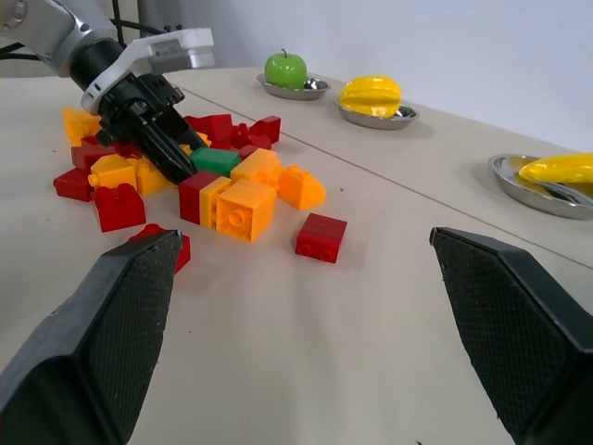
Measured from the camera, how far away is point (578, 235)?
1.109 ft

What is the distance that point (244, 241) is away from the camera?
0.905ft

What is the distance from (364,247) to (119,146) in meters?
0.223

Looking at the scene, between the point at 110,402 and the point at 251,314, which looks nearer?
the point at 110,402

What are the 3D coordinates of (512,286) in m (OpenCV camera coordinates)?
(0.043, 0.012, 0.070)

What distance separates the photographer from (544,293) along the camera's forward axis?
0.217ft

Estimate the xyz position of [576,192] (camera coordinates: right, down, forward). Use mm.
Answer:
(333, -34, 421)

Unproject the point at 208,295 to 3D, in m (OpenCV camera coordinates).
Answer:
(-0.051, 0.045, 0.225)

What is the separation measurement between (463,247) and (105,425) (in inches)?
3.27

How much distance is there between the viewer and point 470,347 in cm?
8.4

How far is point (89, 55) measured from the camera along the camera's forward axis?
0.289 metres

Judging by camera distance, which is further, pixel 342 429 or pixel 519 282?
pixel 342 429

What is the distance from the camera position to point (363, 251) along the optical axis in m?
0.281

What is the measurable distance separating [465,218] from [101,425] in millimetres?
347

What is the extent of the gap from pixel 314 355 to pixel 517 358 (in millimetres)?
137

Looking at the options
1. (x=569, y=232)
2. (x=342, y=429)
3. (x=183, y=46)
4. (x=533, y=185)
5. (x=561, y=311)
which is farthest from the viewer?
(x=533, y=185)

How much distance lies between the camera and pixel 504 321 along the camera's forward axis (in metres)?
0.072

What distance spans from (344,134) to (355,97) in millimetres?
87

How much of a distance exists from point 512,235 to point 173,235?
12.79 inches

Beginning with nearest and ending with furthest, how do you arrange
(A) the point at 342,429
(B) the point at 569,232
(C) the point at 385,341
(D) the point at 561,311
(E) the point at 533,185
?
1. (D) the point at 561,311
2. (A) the point at 342,429
3. (C) the point at 385,341
4. (B) the point at 569,232
5. (E) the point at 533,185

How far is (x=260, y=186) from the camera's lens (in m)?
0.289

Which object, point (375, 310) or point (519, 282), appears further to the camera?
point (375, 310)

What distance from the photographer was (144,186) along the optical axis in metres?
0.308
